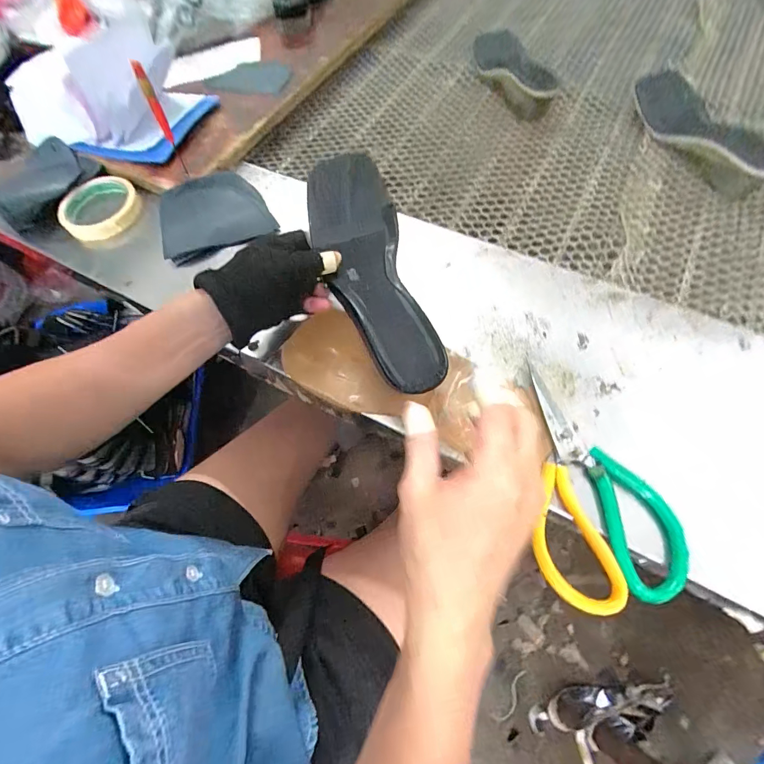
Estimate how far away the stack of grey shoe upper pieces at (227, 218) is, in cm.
46.1
